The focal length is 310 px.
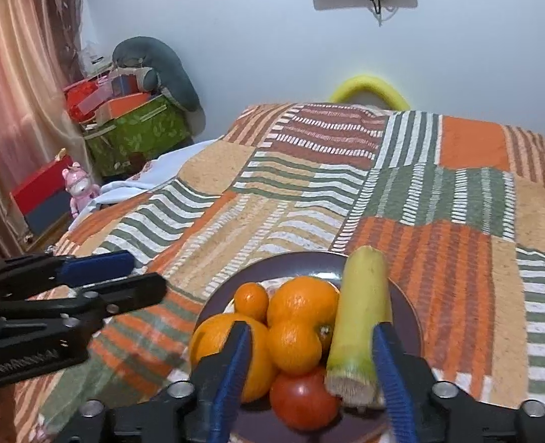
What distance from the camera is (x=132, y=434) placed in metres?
0.062

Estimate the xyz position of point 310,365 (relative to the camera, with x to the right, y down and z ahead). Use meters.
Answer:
(0.022, 0.090, 0.179)

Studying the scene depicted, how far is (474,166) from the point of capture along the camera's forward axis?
0.376 meters

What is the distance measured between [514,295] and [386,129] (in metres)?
0.381

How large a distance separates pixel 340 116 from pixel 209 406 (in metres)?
0.577

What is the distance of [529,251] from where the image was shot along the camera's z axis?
274 millimetres

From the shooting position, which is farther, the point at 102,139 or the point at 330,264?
the point at 102,139

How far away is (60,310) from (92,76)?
2.065m

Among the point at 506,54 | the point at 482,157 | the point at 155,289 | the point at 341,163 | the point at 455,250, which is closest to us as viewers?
the point at 155,289

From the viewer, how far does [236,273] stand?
0.998ft

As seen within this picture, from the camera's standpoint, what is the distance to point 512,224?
0.976 feet

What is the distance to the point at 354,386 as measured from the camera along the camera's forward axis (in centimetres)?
15.9

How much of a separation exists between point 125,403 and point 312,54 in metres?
1.355

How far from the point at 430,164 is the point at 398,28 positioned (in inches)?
36.18

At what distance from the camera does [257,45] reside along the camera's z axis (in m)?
1.285

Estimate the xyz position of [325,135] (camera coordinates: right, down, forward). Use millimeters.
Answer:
(91, -155, 541)

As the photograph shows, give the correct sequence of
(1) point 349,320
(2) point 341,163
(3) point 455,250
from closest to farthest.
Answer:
(1) point 349,320 < (3) point 455,250 < (2) point 341,163

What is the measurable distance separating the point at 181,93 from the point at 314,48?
0.719m

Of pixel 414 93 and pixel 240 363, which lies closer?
pixel 240 363

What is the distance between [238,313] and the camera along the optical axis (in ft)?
0.716

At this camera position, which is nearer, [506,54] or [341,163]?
[341,163]

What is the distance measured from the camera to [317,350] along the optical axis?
18.2 centimetres

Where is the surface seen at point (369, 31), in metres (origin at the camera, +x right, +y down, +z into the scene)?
(0.356, -0.773, 1.041)
